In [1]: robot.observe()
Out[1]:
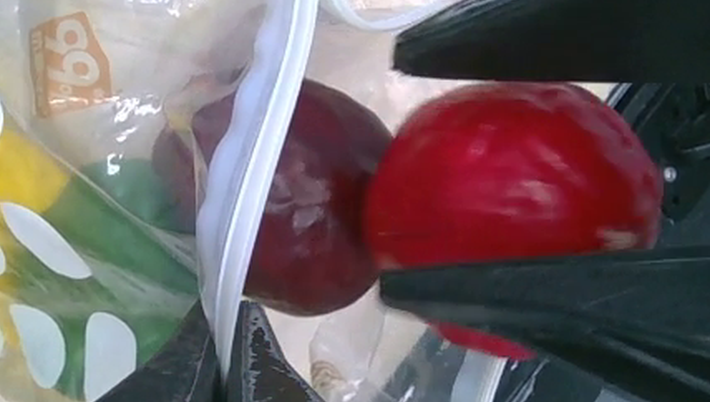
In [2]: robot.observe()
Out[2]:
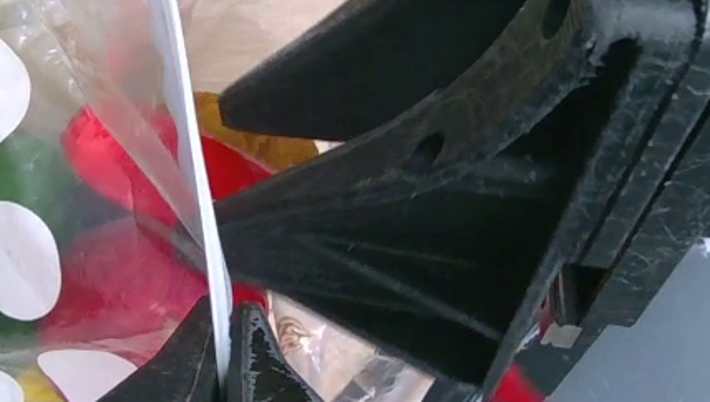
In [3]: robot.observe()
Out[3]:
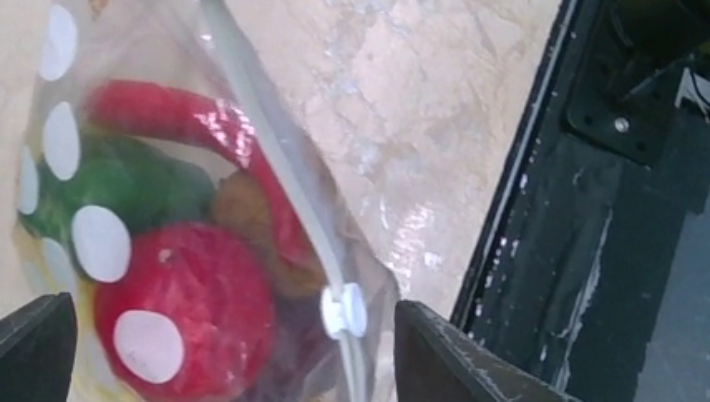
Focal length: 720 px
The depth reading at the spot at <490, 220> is 0.468 m.
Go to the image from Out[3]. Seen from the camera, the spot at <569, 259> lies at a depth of 0.471 m.
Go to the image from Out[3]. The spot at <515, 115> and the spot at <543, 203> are 0.061 m apart.
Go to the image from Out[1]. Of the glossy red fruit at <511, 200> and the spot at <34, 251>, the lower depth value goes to the glossy red fruit at <511, 200>.
